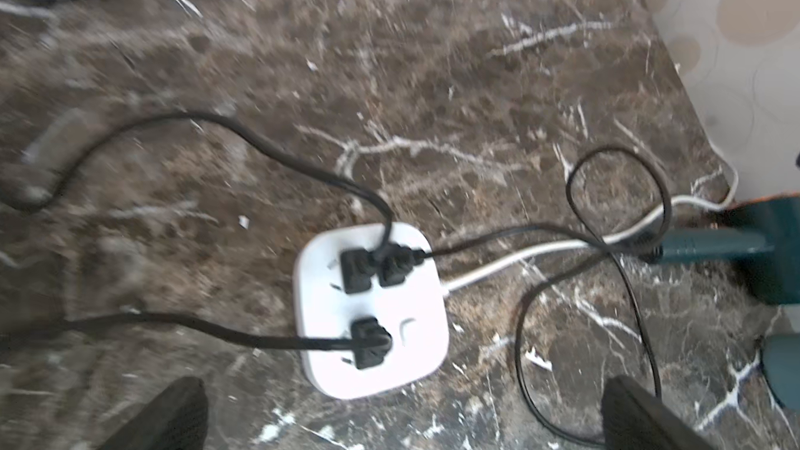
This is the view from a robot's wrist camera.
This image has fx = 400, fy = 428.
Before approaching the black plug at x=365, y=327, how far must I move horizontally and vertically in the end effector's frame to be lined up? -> Left by 2.2 cm; down by 10.2 cm
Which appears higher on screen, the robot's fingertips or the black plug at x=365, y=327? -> The black plug at x=365, y=327
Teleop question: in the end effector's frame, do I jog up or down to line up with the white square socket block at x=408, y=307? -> Down
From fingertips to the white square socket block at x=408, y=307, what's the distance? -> 17.7 cm
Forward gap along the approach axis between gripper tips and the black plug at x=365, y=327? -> 11.8 cm
